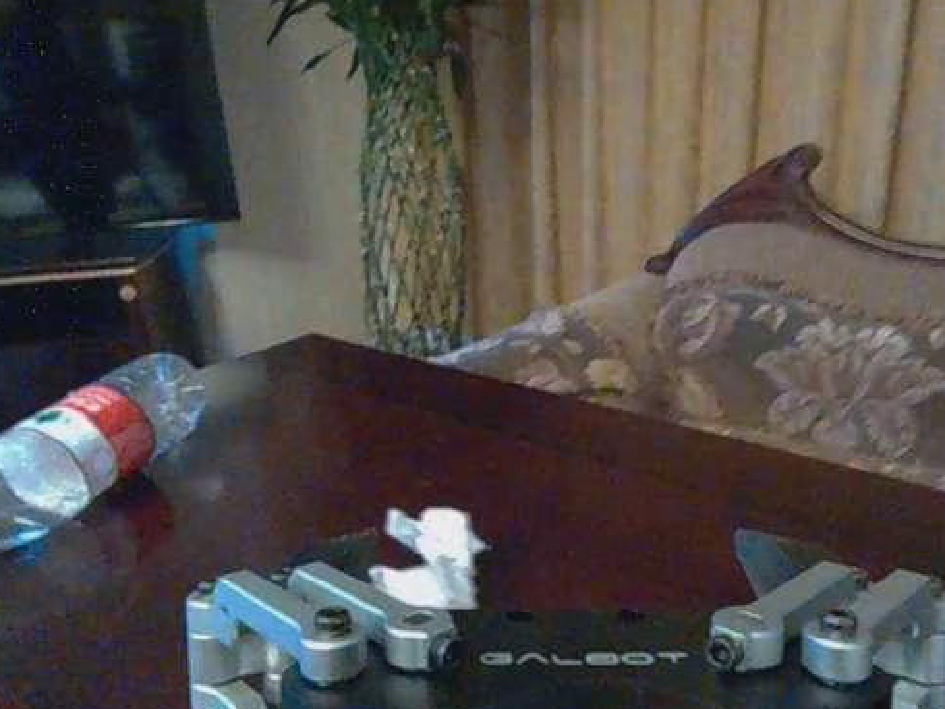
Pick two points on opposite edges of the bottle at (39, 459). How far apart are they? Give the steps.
Physical size: about 6.3 cm
Endpoints: (19, 422), (72, 518)
Size in the image = sqrt((72 - 19)^2 + (518 - 422)^2) = 110 px
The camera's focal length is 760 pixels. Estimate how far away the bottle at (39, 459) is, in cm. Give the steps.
Depth = focal length * physical size / size in the image = 760 * 6.3 / 110 = 43.5 cm
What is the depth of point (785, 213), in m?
1.575
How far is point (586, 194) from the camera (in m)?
2.434
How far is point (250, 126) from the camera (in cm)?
252.5
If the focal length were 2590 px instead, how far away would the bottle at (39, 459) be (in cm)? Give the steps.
Depth = focal length * physical size / size in the image = 2590 * 6.3 / 110 = 148.3 cm
